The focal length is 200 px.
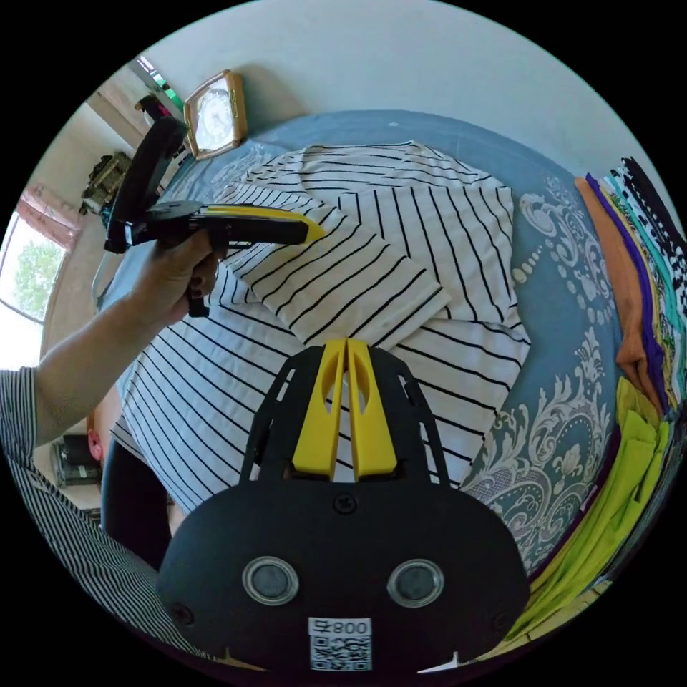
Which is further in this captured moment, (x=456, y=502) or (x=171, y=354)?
(x=171, y=354)

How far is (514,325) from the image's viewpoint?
0.215m

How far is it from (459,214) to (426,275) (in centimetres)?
16.7

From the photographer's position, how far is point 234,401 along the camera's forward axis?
11.43 inches

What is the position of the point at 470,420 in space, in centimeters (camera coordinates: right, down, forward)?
(15.5, 8.6, 21.1)

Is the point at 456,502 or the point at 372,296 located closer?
the point at 456,502

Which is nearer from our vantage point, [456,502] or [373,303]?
[456,502]

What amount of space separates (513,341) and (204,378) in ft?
1.649

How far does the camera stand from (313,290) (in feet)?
0.950

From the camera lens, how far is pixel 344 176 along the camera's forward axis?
1.164 feet

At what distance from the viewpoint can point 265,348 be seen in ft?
0.976

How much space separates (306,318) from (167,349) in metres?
0.382

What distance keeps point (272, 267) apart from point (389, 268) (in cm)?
19.8

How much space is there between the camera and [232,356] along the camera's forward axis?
0.310 metres

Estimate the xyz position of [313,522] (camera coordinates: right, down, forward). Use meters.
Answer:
(-0.009, 0.045, 0.040)

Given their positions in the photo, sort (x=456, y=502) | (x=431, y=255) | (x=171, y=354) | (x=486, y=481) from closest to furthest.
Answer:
(x=456, y=502) → (x=486, y=481) → (x=431, y=255) → (x=171, y=354)

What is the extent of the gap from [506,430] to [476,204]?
390mm

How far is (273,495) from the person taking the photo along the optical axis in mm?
46

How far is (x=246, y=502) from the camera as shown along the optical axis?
1.69 inches

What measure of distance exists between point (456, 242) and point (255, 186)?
0.564 metres

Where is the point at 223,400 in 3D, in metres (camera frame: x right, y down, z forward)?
(-0.207, 0.084, 0.296)

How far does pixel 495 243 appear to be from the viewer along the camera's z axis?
0.786 feet

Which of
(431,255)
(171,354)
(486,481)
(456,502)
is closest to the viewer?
(456,502)
